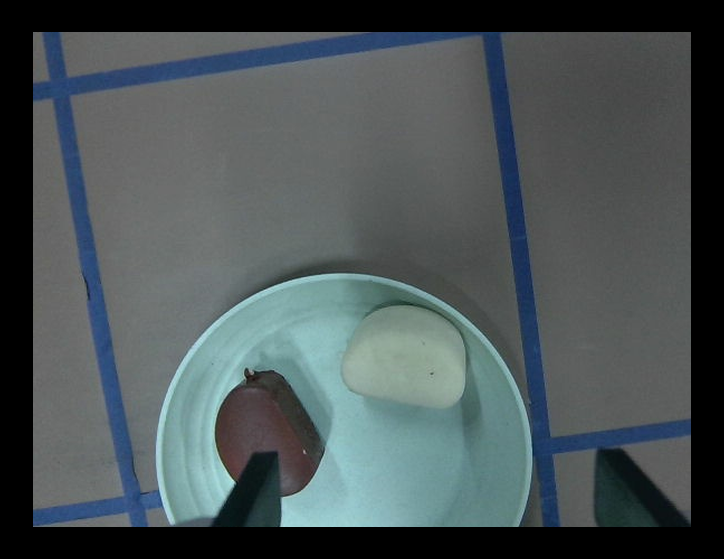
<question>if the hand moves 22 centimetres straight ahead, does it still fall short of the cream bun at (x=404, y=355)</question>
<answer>no</answer>
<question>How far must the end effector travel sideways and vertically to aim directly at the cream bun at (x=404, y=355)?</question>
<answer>left 0.7 centimetres / up 1.0 centimetres</answer>
